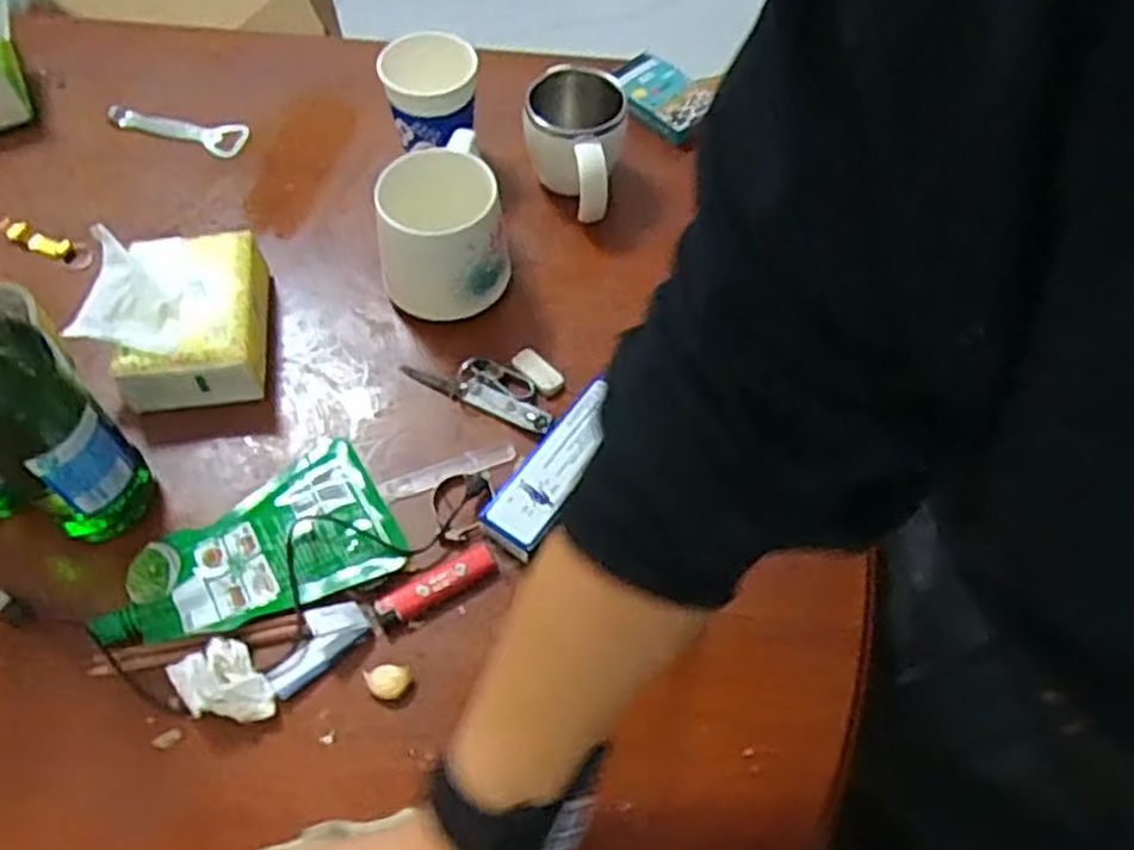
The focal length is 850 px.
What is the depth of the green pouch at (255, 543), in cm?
55.7
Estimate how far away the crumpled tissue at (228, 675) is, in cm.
50.4
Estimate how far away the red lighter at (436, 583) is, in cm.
55.0
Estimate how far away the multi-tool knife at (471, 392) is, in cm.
62.8
